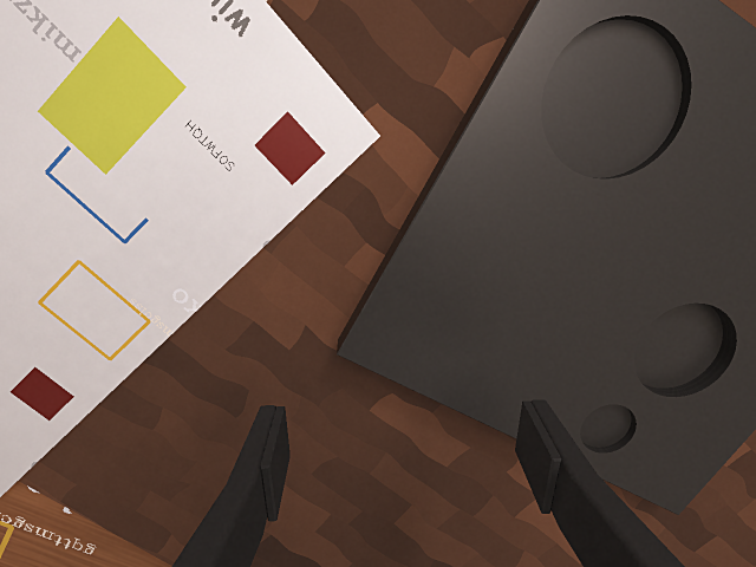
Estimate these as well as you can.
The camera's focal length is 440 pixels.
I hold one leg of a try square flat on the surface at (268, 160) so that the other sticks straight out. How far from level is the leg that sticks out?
90 deg
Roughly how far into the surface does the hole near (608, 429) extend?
3 millimeters
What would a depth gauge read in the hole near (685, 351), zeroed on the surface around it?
7 millimeters
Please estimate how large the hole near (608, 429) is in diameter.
22 millimeters
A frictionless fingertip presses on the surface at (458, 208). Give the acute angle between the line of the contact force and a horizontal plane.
90 deg
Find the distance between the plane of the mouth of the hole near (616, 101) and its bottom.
4 millimeters
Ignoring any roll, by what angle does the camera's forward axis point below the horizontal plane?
73 deg
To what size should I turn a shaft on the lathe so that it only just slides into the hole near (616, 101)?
48 millimeters
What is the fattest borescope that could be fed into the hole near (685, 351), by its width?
39 millimeters
